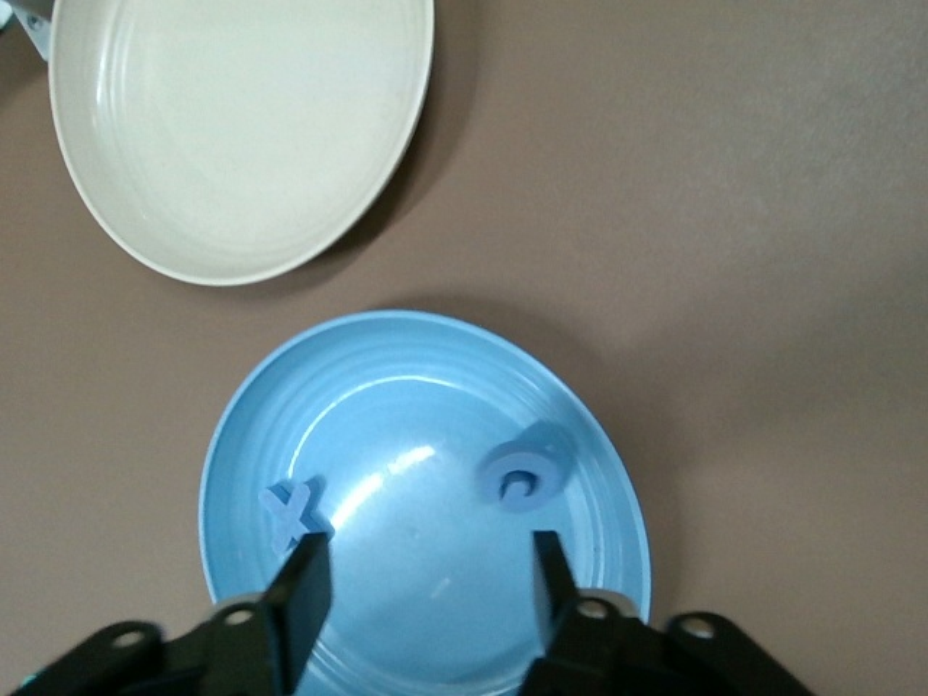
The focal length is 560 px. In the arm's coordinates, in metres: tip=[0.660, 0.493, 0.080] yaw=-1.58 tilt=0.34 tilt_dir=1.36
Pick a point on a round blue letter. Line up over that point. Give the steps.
Round blue letter: pixel (522, 476)
Spot straight below the gripper: (496, 486)
Error right in the image: about 0.011 m
Error up in the image: about 0.005 m
Image right, in the arm's axes = (cos(yaw), sin(yaw)) = (cos(-1.58), sin(-1.58)) = (-0.009, -1.000)
Image up, in the arm's axes = (-sin(yaw), cos(yaw)) = (1.000, -0.009)
Move = error right * image right + error up * image up = 0.011 * (-0.009, -1.000) + 0.005 * (1.000, -0.009) = (0.005, -0.011) m
New position = tip + move = (0.660, 0.493) + (0.005, -0.011) = (0.665, 0.482) m
Length of the move = sqrt(0.005^2 + (-0.011)^2) = 0.012 m
Already lined up (within 0.02 m)? 0.012 < 0.02, so yes
